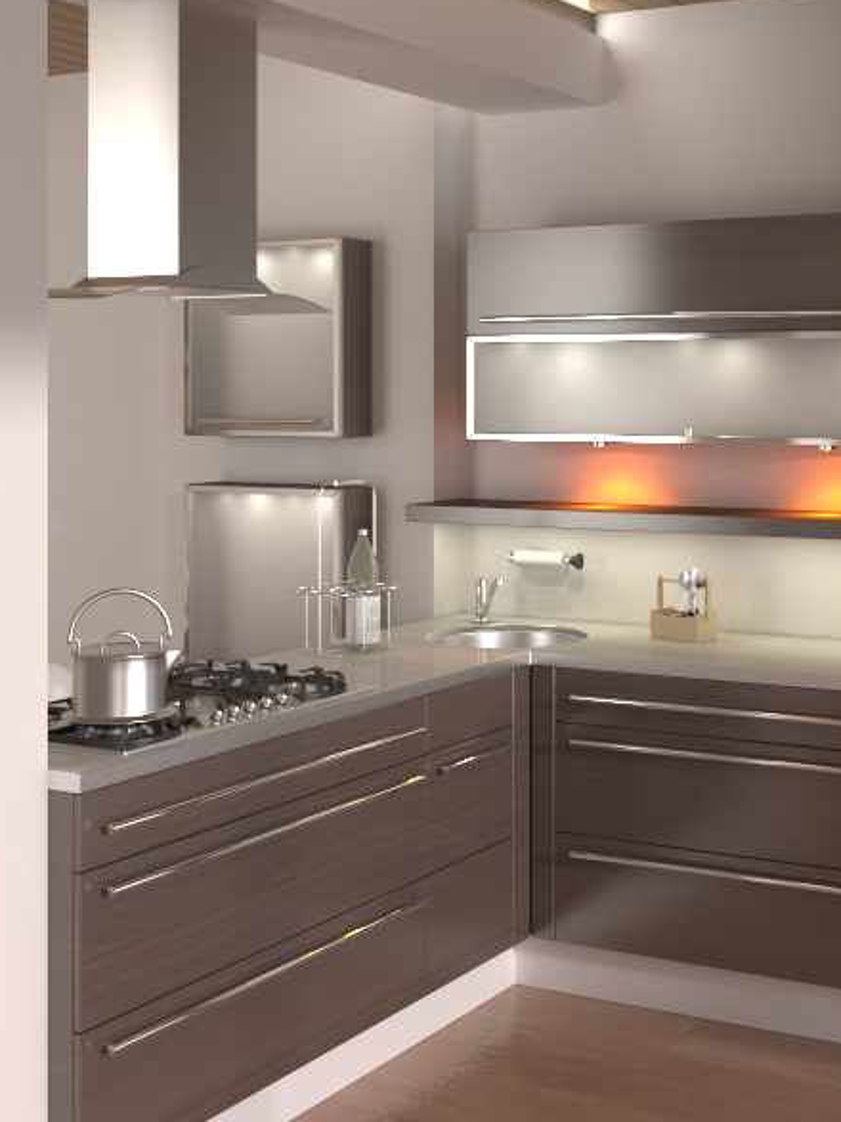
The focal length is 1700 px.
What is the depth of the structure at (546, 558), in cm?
502.9
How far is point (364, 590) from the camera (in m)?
4.407
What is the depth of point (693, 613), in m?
4.636
